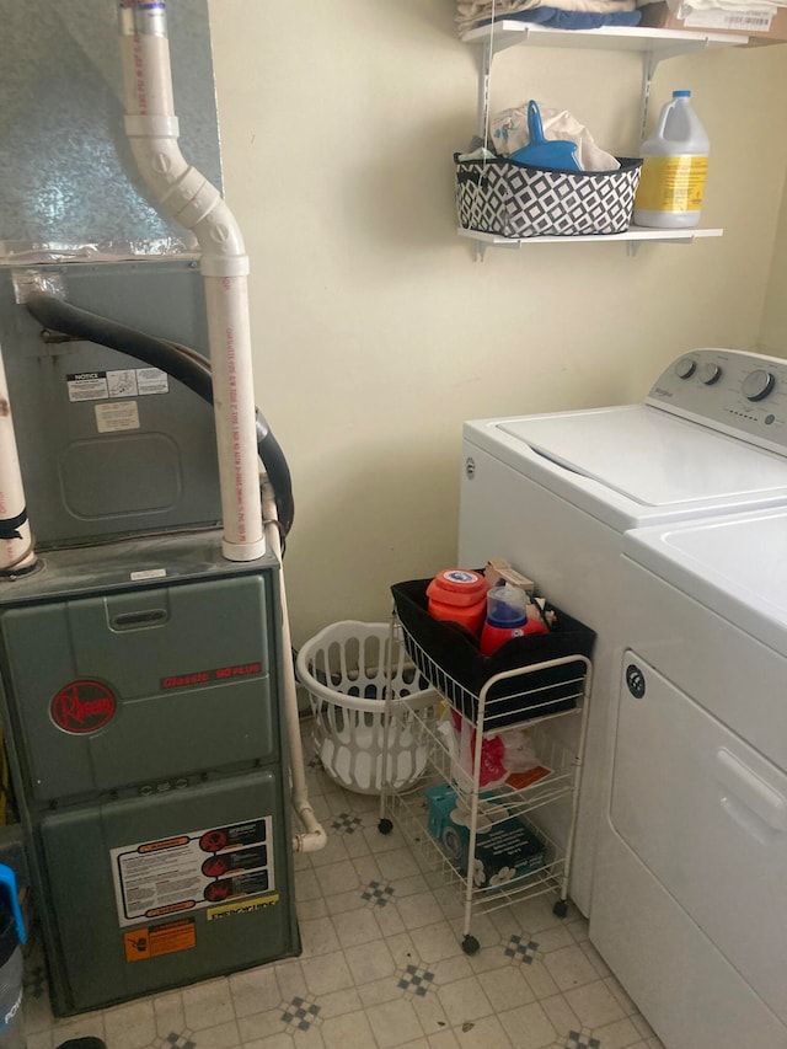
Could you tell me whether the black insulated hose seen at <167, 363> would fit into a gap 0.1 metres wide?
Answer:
yes
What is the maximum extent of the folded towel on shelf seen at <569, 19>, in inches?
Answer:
~13.4 inches
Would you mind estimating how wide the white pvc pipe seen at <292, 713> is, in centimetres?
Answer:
~2.3 centimetres
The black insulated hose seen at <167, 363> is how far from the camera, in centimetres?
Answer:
~219.8 centimetres
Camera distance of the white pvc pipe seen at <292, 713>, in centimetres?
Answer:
~241.1 centimetres
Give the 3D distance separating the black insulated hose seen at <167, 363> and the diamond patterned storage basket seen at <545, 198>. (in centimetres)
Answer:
~93.1 centimetres
